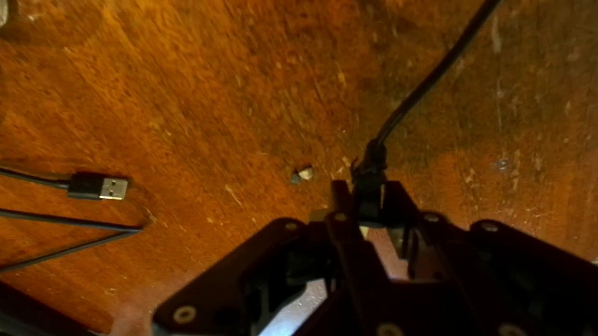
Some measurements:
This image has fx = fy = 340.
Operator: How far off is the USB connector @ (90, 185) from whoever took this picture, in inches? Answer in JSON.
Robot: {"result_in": 7.9}
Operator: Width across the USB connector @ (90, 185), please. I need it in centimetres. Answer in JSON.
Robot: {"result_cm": 1.5}
